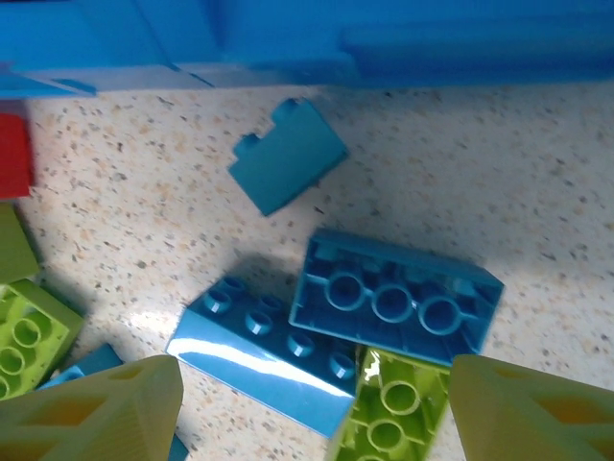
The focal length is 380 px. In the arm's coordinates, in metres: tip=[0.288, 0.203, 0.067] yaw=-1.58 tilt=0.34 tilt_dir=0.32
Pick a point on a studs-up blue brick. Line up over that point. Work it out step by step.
Studs-up blue brick: pixel (264, 351)
Spot straight below the gripper: (325, 322)
Gap right in the image: about -0.019 m
Gap up in the image: about -0.008 m
Image right, in the arm's axes = (cos(yaw), sin(yaw)) = (cos(-1.58), sin(-1.58)) = (-0.009, -1.000)
Image up, in the arm's axes = (-sin(yaw), cos(yaw)) = (1.000, -0.009)
Move = gap right * image right + gap up * image up = -0.019 * (-0.009, -1.000) + (-0.008) * (1.000, -0.009) = (-0.008, 0.019) m
New position = tip + move = (0.288, 0.203) + (-0.008, 0.019) = (0.280, 0.222) m
Distance to move = sqrt((-0.008)^2 + 0.019^2) = 0.021 m
Lined up to begin with (within 0.02 m)? 0.021 >= 0.02, so no
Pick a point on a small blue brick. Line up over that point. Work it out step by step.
Small blue brick: pixel (288, 153)
Spot straight below the gripper: (325, 322)
Gap right in the image: about -0.010 m
Gap up in the image: about 0.055 m
Image right, in the arm's axes = (cos(yaw), sin(yaw)) = (cos(-1.58), sin(-1.58)) = (-0.009, -1.000)
Image up, in the arm's axes = (-sin(yaw), cos(yaw)) = (1.000, -0.009)
Move = gap right * image right + gap up * image up = -0.010 * (-0.009, -1.000) + 0.055 * (1.000, -0.009) = (0.055, 0.010) m
New position = tip + move = (0.288, 0.203) + (0.055, 0.010) = (0.343, 0.213) m
Distance to move = sqrt(0.055^2 + 0.010^2) = 0.056 m
Lined up to begin with (within 0.02 m)? 0.056 >= 0.02, so no
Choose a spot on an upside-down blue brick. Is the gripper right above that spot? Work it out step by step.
Upside-down blue brick: pixel (393, 298)
Spot straight below the gripper: (325, 322)
Gap right in the image: about 0.023 m
Gap up in the image: about 0.007 m
Image right, in the arm's axes = (cos(yaw), sin(yaw)) = (cos(-1.58), sin(-1.58)) = (-0.009, -1.000)
Image up, in the arm's axes = (-sin(yaw), cos(yaw)) = (1.000, -0.009)
Move = gap right * image right + gap up * image up = 0.023 * (-0.009, -1.000) + 0.007 * (1.000, -0.009) = (0.007, -0.023) m
New position = tip + move = (0.288, 0.203) + (0.007, -0.023) = (0.295, 0.180) m
Distance to move = sqrt(0.007^2 + (-0.023)^2) = 0.024 m
Lined up (within 0.02 m)? 0.024 >= 0.02, so no
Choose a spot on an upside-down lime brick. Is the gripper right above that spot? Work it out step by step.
Upside-down lime brick: pixel (389, 422)
Spot straight below the gripper: (325, 322)
Gap right in the image: about 0.022 m
Gap up in the image: about -0.038 m
Image right, in the arm's axes = (cos(yaw), sin(yaw)) = (cos(-1.58), sin(-1.58)) = (-0.009, -1.000)
Image up, in the arm's axes = (-sin(yaw), cos(yaw)) = (1.000, -0.009)
Move = gap right * image right + gap up * image up = 0.022 * (-0.009, -1.000) + (-0.038) * (1.000, -0.009) = (-0.038, -0.022) m
New position = tip + move = (0.288, 0.203) + (-0.038, -0.022) = (0.250, 0.181) m
Distance to move = sqrt((-0.038)^2 + (-0.022)^2) = 0.044 m
Lined up (within 0.02 m)? 0.044 >= 0.02, so no
